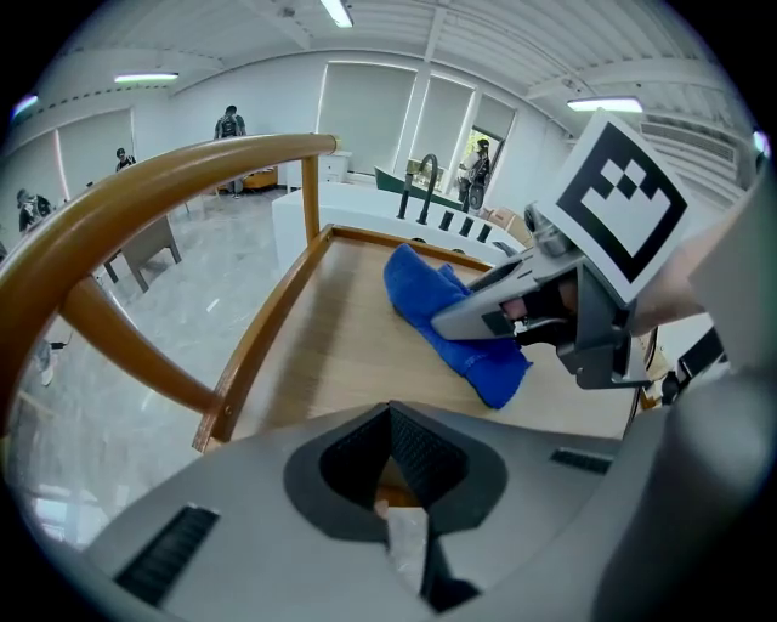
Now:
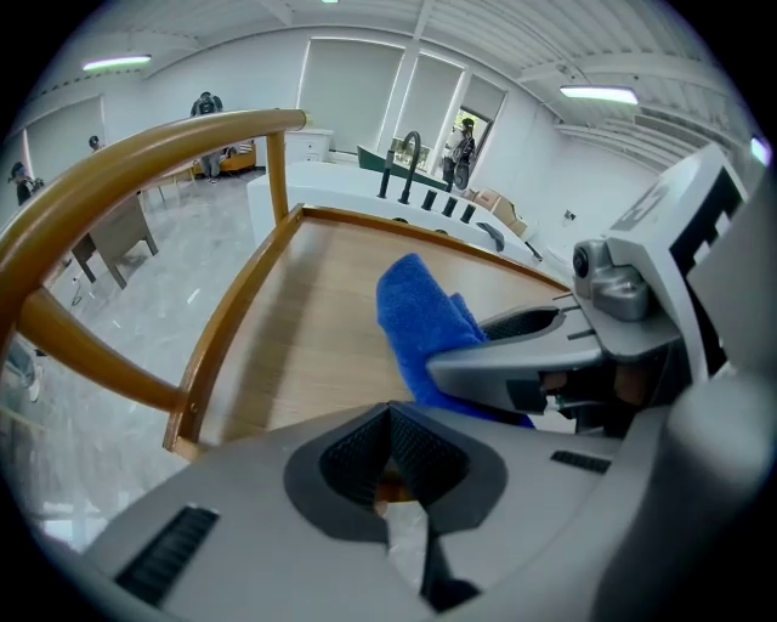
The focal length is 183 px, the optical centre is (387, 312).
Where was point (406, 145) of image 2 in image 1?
[423, 166]
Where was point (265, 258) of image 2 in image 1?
[300, 273]
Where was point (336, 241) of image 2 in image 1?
[364, 260]
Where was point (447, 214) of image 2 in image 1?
[464, 234]
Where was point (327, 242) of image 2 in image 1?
[356, 261]
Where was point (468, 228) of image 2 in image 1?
[484, 248]
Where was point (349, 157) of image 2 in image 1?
[366, 178]
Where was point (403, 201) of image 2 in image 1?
[421, 221]
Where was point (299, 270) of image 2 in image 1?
[331, 286]
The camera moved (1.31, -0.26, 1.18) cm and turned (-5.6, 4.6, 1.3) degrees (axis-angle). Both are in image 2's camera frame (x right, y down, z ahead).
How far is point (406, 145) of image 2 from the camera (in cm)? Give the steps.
Same point in image 1: (423, 166)
Lens distortion: too large to triangulate
Depth ≈ 263.9 cm
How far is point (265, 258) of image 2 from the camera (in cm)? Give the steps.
Same point in image 1: (300, 273)
Lens distortion: too large to triangulate
Depth ≈ 16.3 cm
